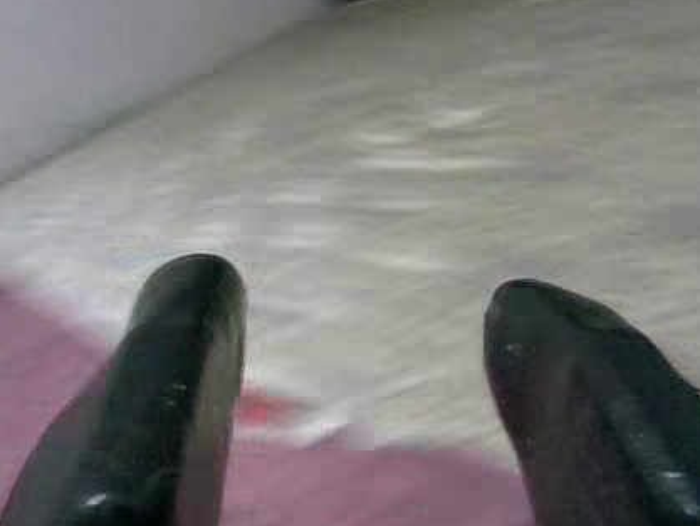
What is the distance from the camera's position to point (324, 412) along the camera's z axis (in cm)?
40.5

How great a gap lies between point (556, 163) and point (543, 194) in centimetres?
5.0

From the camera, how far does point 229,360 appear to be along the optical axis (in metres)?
0.088

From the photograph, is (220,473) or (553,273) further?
(553,273)

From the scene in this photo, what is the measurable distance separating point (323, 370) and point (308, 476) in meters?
0.131

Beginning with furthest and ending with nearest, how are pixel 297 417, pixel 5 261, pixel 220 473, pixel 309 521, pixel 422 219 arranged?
1. pixel 5 261
2. pixel 422 219
3. pixel 297 417
4. pixel 309 521
5. pixel 220 473

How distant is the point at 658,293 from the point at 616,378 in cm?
35.8

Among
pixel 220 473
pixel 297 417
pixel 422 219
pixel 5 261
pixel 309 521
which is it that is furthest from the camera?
pixel 5 261

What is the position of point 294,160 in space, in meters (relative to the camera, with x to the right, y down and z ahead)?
(-0.071, -0.130, 0.853)

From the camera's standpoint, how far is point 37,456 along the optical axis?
64 millimetres

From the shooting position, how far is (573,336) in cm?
8.0

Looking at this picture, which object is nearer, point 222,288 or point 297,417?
point 222,288

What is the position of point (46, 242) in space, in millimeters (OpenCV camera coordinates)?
(-422, -28, 919)

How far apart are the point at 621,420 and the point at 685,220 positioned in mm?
430

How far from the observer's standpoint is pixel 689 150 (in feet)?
1.716

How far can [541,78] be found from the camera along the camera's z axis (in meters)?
0.809

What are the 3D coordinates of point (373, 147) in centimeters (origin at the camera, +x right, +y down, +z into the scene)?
(2.7, -13.7, 79.9)

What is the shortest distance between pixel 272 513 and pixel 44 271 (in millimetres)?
641

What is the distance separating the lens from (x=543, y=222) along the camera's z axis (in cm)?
51.0

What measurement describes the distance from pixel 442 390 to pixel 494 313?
0.963ft

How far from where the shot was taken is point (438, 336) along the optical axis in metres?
0.432

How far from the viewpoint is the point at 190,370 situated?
0.069m

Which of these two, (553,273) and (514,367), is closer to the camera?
(514,367)
